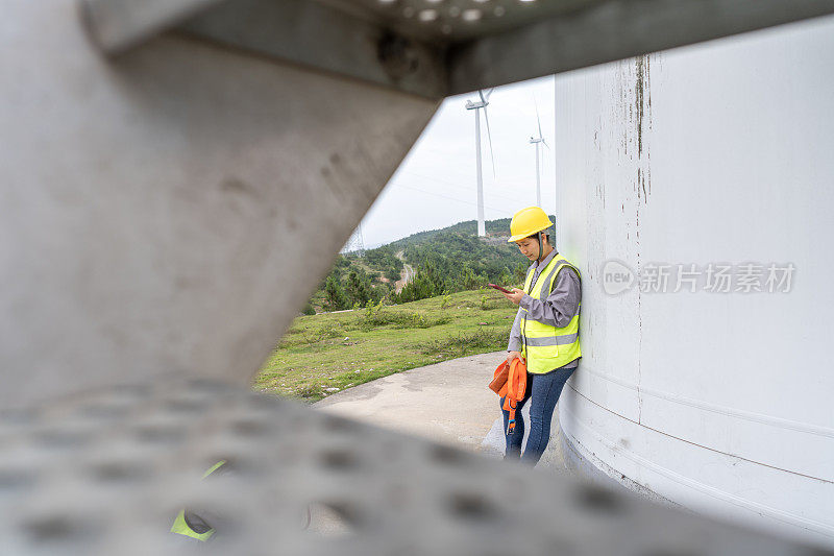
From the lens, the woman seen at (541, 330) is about 327 centimetres away.
